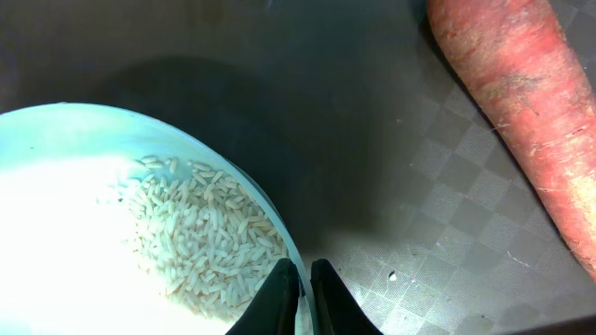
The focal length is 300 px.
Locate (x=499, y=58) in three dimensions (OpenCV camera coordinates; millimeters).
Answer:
(56, -31, 84)

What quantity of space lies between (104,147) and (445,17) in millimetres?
117

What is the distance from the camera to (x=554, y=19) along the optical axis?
0.081 m

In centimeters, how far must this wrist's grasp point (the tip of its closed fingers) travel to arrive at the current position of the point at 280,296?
2.7

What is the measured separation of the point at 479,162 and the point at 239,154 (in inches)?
3.54

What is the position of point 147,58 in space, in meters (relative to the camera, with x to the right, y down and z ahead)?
(-0.059, -0.042, 0.115)

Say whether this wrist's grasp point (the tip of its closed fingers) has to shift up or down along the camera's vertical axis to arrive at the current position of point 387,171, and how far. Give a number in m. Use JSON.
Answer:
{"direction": "up", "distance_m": 0.032}

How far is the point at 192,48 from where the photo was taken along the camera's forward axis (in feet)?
0.373

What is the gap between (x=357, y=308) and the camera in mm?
63

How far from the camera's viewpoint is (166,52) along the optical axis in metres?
0.115

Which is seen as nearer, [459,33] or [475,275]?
[459,33]

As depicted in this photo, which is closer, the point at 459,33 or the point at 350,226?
the point at 459,33

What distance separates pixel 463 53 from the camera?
90 mm

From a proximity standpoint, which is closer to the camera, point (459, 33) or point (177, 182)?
point (459, 33)

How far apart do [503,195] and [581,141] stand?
3.2 centimetres

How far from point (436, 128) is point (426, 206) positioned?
0.096 feet

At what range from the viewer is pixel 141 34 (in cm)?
11.5

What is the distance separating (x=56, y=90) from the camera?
11.9 cm

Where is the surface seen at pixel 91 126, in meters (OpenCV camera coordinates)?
(-0.066, -0.013, 0.094)

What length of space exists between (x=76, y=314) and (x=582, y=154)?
17.6 centimetres

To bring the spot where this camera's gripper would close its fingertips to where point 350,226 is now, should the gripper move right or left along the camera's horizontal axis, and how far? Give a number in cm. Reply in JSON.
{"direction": "right", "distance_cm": 2.0}

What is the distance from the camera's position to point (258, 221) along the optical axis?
106 mm

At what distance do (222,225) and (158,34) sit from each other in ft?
0.250

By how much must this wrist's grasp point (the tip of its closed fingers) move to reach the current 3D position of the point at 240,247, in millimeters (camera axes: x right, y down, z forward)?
(-20, -5, 12)

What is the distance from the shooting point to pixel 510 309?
0.117 m
